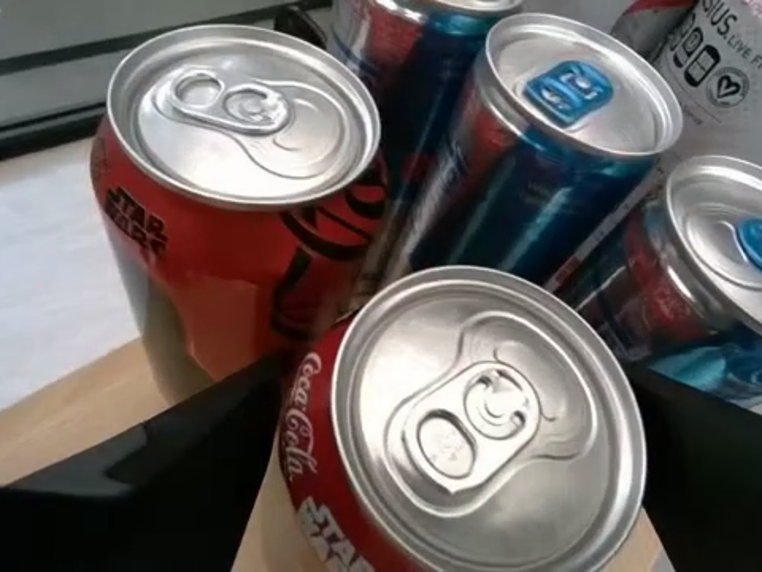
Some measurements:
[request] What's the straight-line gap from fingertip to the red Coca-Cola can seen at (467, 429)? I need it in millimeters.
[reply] 35 millimeters
